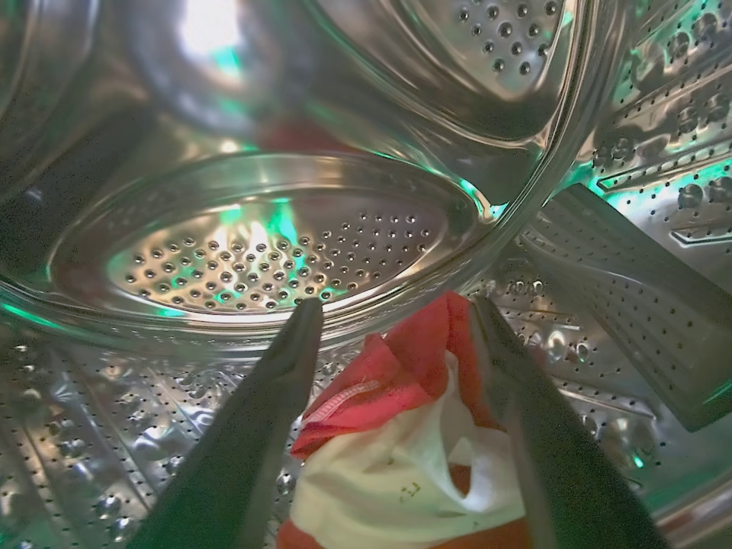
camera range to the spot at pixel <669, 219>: 17.3 cm.
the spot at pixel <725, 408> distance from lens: 13.4 cm.
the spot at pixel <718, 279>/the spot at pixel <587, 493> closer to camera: The spot at pixel <587, 493>.
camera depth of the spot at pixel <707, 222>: 15.6 cm.
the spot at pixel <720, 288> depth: 14.6 cm.
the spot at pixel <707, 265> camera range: 15.4 cm.
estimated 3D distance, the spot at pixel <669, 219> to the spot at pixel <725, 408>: 9.2 cm.
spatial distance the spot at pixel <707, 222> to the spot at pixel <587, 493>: 17.1 cm.
